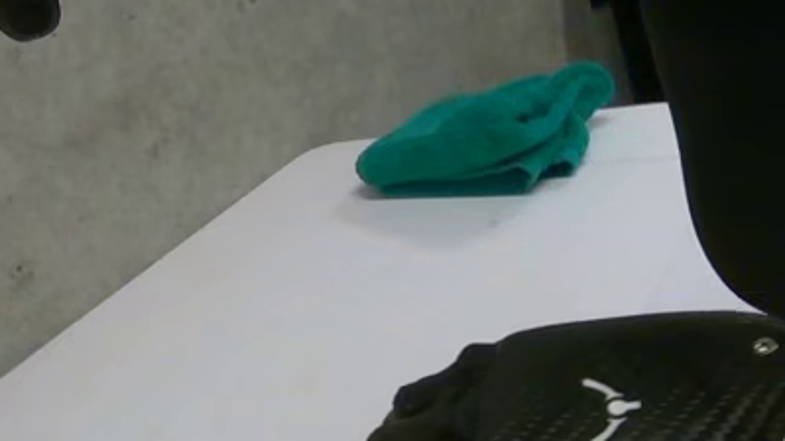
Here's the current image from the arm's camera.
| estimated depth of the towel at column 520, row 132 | 628 mm |
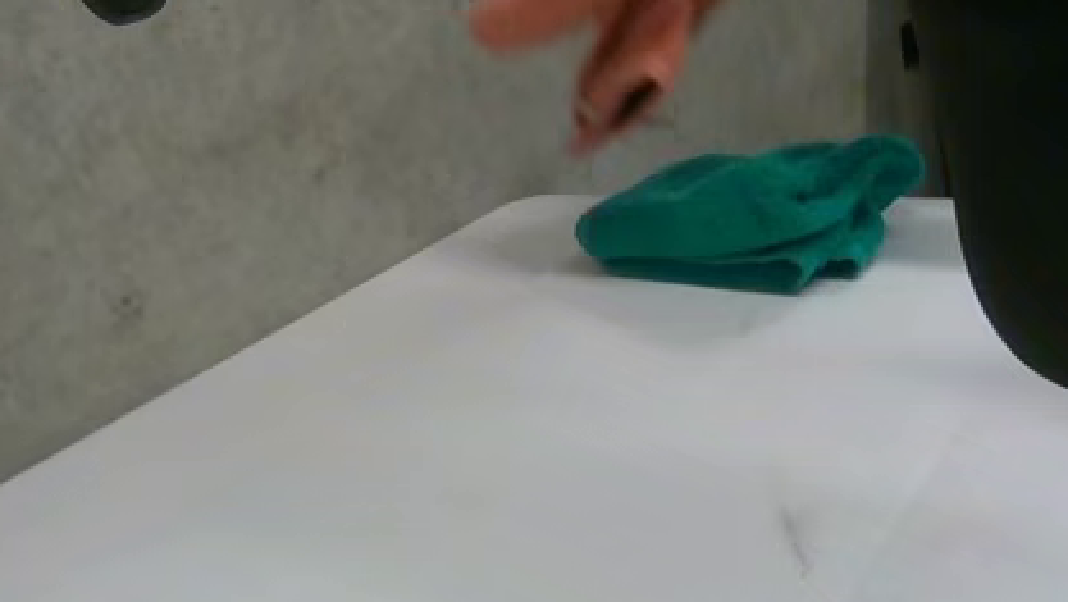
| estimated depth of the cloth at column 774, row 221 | 633 mm |
